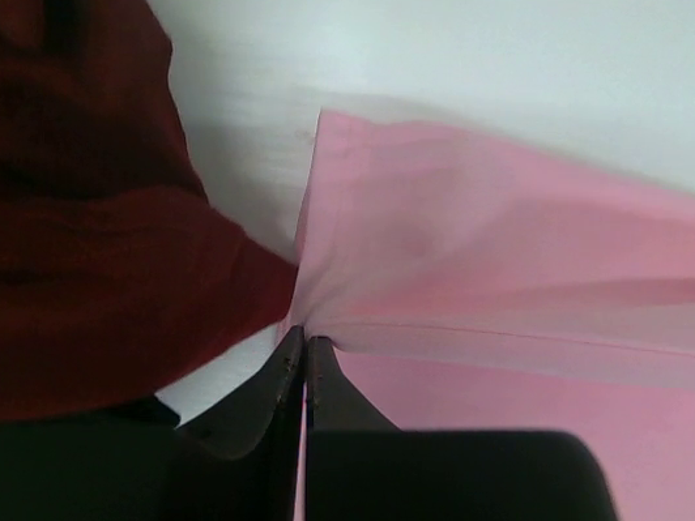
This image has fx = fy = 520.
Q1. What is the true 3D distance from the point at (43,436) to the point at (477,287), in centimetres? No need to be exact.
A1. approximately 21 cm

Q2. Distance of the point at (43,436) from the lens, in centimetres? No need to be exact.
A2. approximately 3 cm

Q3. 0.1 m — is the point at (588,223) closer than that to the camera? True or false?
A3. false

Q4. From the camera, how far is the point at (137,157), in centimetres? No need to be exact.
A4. approximately 13 cm

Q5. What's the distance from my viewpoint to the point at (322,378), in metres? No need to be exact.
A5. approximately 0.10 m

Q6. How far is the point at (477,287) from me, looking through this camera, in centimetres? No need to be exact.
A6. approximately 23 cm

